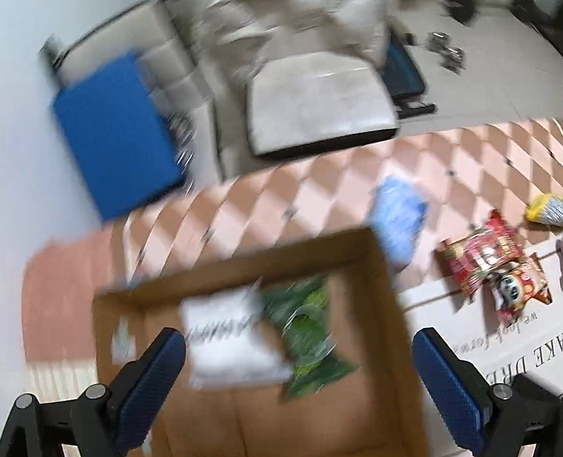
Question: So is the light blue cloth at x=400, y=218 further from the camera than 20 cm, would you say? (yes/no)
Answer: Yes

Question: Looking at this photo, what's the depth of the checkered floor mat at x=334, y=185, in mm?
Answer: Approximately 397 mm

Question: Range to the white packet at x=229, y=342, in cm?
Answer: Approximately 29.9 cm

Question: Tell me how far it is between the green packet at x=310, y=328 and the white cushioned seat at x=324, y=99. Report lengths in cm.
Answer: Approximately 72.8 cm

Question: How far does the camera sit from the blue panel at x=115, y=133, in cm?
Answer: Approximately 70.9 cm

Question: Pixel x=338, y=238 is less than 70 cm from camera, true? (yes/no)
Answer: Yes

